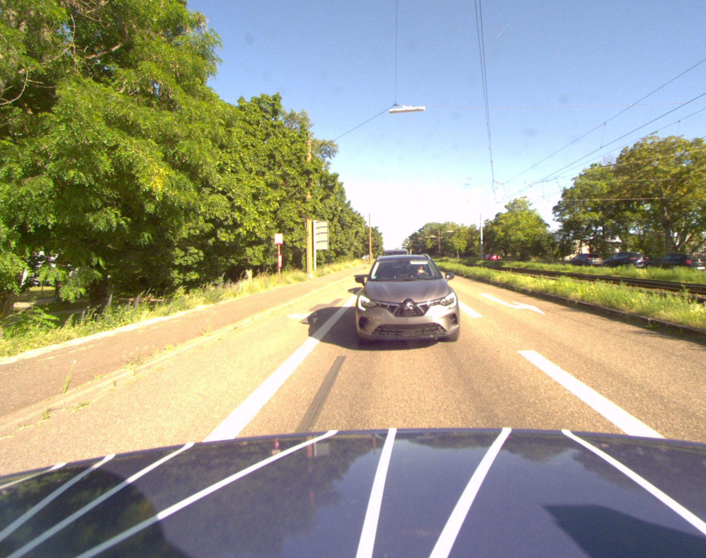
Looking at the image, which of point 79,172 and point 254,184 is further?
point 254,184

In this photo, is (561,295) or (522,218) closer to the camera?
(561,295)

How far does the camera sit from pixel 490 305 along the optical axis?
33.7 ft

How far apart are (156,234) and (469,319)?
30.1ft

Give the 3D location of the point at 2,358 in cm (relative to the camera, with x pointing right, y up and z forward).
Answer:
(-581, -131, 656)

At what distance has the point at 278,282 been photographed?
19086 millimetres

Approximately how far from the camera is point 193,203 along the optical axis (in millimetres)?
7659

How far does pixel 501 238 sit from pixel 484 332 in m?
75.0

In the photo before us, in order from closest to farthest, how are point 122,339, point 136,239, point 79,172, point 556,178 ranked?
point 79,172
point 122,339
point 136,239
point 556,178

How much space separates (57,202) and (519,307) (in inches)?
439

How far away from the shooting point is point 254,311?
11.3 meters

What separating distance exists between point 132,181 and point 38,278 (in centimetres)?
320

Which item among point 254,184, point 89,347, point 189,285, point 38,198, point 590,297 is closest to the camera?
point 38,198

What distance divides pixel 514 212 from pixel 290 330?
66.6 meters

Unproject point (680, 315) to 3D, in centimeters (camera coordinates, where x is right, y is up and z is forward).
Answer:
(617, -70, 568)

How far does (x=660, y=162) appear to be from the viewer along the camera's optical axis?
1043 inches

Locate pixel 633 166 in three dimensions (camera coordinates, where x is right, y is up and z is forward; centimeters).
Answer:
(2869, 1147, 3062)

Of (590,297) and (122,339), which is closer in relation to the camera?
(122,339)

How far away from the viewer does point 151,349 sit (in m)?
7.01

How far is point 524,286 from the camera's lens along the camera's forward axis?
42.0 ft

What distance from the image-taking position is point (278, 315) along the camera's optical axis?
1076cm

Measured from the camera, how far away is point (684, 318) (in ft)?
18.6

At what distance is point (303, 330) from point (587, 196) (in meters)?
44.9
